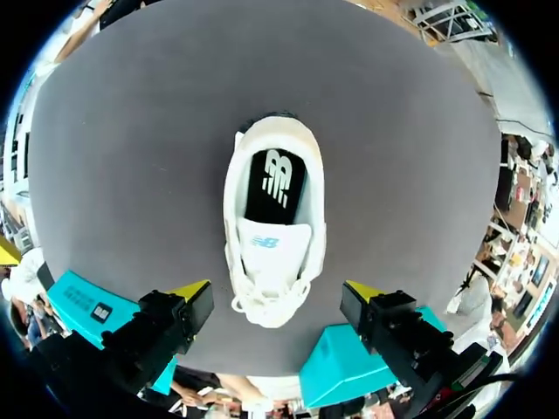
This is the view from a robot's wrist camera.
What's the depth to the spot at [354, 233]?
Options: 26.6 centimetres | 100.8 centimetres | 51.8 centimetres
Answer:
26.6 centimetres
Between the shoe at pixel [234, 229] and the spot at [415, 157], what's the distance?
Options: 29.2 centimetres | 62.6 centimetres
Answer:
29.2 centimetres
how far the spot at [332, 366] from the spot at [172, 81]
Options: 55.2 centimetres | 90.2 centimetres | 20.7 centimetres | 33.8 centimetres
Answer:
55.2 centimetres
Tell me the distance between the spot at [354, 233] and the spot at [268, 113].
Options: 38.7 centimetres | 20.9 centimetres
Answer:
20.9 centimetres
